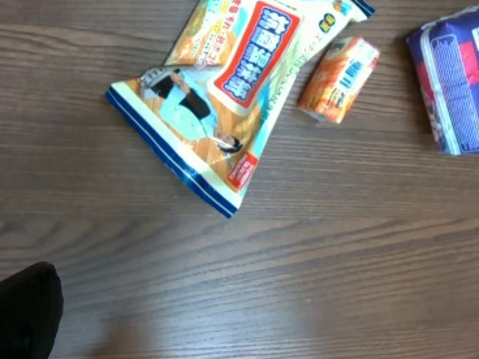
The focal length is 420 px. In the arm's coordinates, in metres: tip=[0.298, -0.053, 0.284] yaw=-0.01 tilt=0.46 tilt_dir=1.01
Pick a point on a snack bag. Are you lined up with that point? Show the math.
Snack bag: at (199, 106)
Spot straight below the gripper: (194, 161)
Gap right in the image ≈ 0.005 m
Gap up in the image ≈ 0.043 m
Image right, in the arm's axes = (cos(yaw), sin(yaw)) = (cos(-0.01), sin(-0.01)) = (1.000, -0.010)
Image up, in the arm's axes = (-sin(yaw), cos(yaw)) = (0.010, 1.000)
Move = gap right × image right + gap up × image up = 0.005 × (1.000, -0.010) + 0.043 × (0.010, 1.000) = (0.005, 0.043) m
New position = tip + move = (0.298, -0.053) + (0.005, 0.043) = (0.303, -0.010) m
Length of the move = √(0.005² + 0.043²) = 0.043 m
Lined up (within 0.02 m)? 0.043 ≥ 0.02, so no
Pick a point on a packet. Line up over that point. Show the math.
Packet: at (469, 47)
Spot straight below the gripper: (194, 161)
Gap right in the image ≈ 0.238 m
Gap up in the image ≈ 0.096 m
Image right, in the arm's axes = (cos(yaw), sin(yaw)) = (cos(-0.01), sin(-0.01)) = (1.000, -0.010)
Image up, in the arm's axes = (-sin(yaw), cos(yaw)) = (0.010, 1.000)
Move = gap right × image right + gap up × image up = 0.238 × (1.000, -0.010) + 0.096 × (0.010, 1.000) = (0.239, 0.094) m
New position = tip + move = (0.298, -0.053) + (0.239, 0.094) = (0.537, 0.041) m
Length of the move = √(0.239² + 0.094²) = 0.257 m
Lined up to begin with (within 0.02 m)? 0.257 ≥ 0.02, so no
